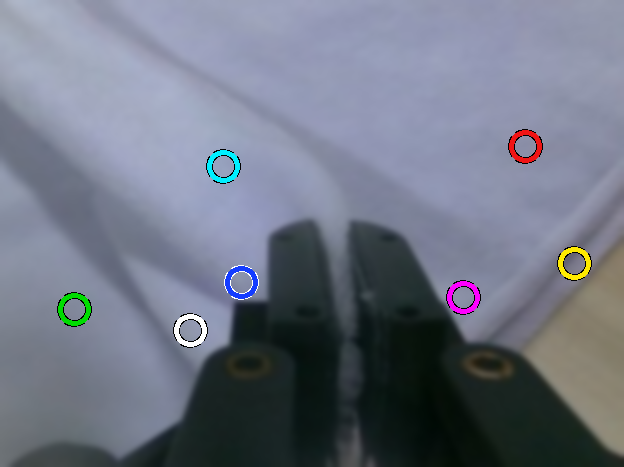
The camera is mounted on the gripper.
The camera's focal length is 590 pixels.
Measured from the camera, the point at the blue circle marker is 5.0 inches away.
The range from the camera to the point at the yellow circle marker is 6.4 inches.
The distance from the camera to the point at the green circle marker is 6.7 inches.
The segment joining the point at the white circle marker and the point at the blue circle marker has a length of 1.0 inches.
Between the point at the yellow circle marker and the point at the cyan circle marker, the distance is 3.8 inches.
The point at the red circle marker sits 7.2 inches from the camera.
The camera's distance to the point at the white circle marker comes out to 5.6 inches.
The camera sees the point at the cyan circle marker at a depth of 5.6 inches.
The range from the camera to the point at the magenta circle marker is 5.9 inches.
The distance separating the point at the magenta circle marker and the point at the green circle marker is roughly 4.3 inches.
